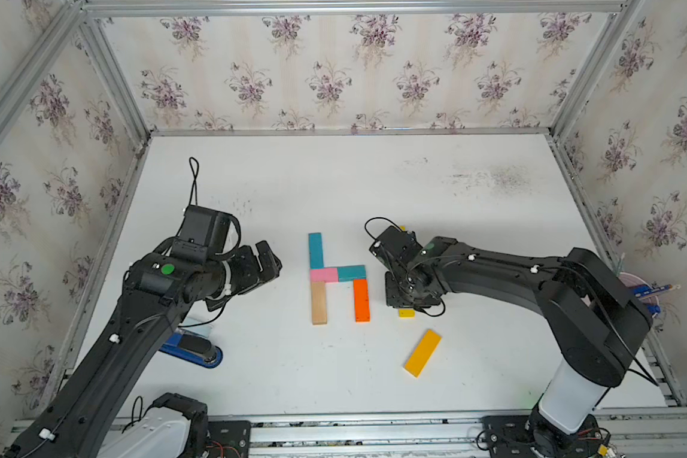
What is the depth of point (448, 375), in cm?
82.8
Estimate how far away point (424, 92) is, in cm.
118.8
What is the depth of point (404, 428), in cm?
77.7
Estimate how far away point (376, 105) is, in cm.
121.0
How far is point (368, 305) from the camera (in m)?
0.905
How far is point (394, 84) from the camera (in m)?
1.166
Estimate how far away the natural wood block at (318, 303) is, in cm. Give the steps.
Edge pixels: (318, 281), (318, 325)
True size ~ 9.1 cm
Size in pixels = 325 - 281 = 44 px
Focal length ~ 440 px
Distance from the camera = focal length * true size / size in pixels = 440 * 9.1 / 44 = 91.0 cm
